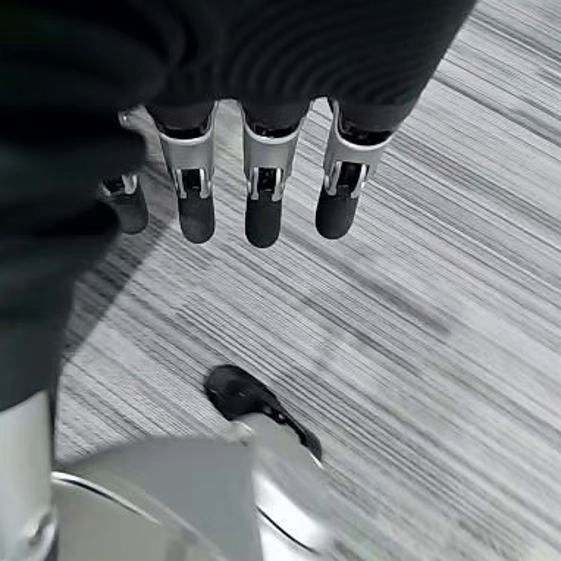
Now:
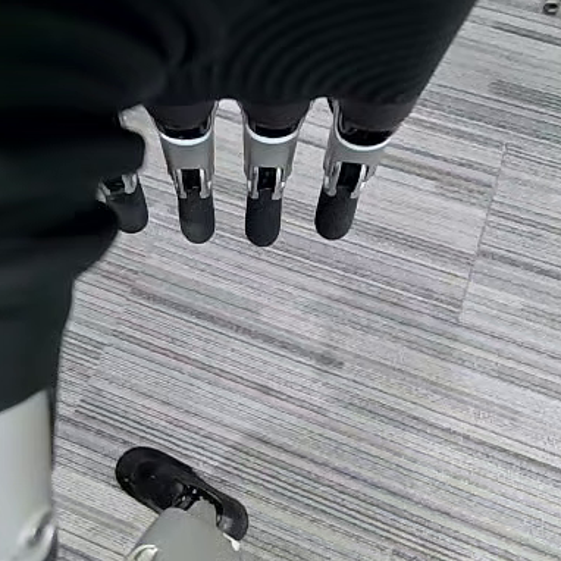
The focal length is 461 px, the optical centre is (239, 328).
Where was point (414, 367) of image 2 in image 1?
[524, 353]
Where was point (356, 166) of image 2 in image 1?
on the gripper
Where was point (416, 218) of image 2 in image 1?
out of view
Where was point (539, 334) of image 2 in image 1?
out of view
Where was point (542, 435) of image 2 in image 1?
out of view
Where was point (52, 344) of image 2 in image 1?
on the gripper
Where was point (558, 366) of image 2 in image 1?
out of view
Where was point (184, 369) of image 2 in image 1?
[288, 299]
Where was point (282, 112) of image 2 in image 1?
on the gripper
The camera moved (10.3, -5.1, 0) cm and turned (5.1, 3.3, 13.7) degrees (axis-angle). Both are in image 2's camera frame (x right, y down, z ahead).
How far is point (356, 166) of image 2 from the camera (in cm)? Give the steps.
In image 1: it moves with the camera, so can't triangulate
Estimated depth: about 15.5 cm
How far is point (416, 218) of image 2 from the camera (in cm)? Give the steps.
In image 1: out of view, so can't triangulate
Estimated depth: about 68.0 cm
